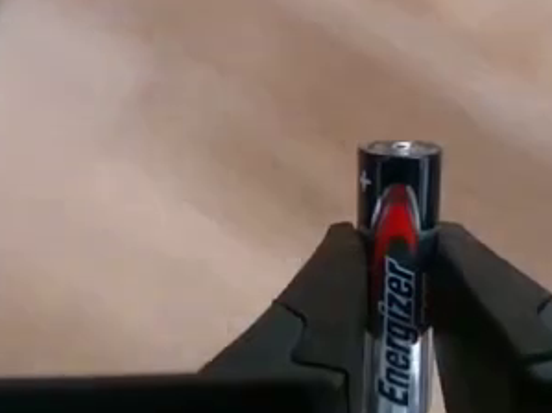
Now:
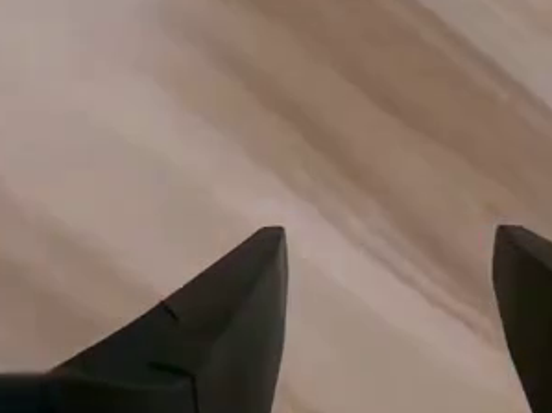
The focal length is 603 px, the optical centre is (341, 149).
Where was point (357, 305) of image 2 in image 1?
hidden
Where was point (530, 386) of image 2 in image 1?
on the gripper
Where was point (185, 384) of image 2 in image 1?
on the gripper
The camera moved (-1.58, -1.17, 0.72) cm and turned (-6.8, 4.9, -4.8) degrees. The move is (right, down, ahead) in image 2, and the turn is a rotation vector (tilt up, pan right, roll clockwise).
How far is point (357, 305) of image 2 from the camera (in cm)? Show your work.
Match in image 1: hidden, so can't triangulate
Estimated depth ≈ 17.7 cm
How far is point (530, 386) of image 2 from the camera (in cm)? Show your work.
Match in image 1: it moves with the camera, so can't triangulate
Estimated depth ≈ 9.1 cm
